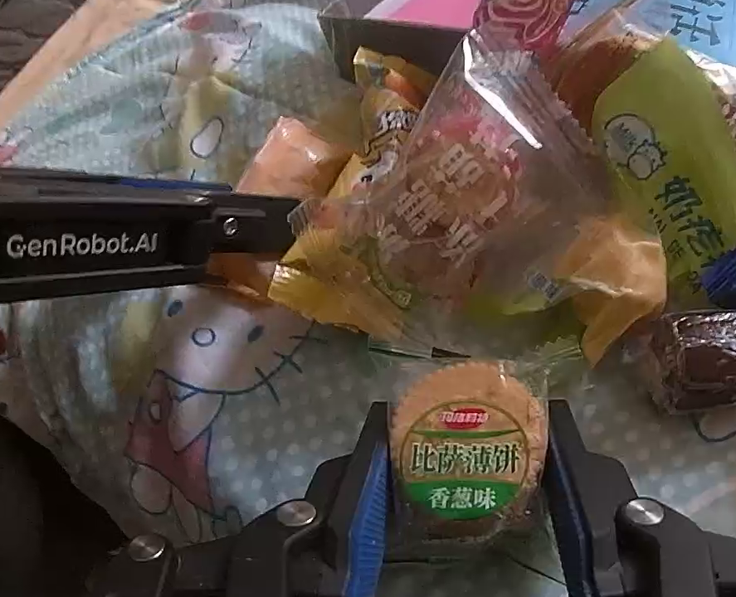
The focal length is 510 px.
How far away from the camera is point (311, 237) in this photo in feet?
0.459

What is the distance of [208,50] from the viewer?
0.834 feet

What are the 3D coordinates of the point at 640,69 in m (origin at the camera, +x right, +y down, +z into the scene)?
(0.067, -0.060, 0.108)

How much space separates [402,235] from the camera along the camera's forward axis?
0.387 ft

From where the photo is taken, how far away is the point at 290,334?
0.153m

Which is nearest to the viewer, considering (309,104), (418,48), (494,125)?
(494,125)

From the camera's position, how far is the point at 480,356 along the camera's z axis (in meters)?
0.131

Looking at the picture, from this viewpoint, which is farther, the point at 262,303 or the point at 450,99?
the point at 262,303

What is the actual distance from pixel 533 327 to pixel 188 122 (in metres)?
0.189

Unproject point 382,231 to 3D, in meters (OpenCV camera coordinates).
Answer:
(0.003, -0.016, 0.122)

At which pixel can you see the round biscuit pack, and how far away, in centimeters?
(466, 456), 9.6 centimeters

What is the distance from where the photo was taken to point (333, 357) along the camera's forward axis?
14.5cm

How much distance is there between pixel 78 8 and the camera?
17.65 inches

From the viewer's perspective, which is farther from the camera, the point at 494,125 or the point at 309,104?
the point at 309,104

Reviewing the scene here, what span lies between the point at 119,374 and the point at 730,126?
211 mm

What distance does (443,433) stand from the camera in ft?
0.327

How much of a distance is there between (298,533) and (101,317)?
0.148 m

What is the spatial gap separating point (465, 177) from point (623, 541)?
0.081m
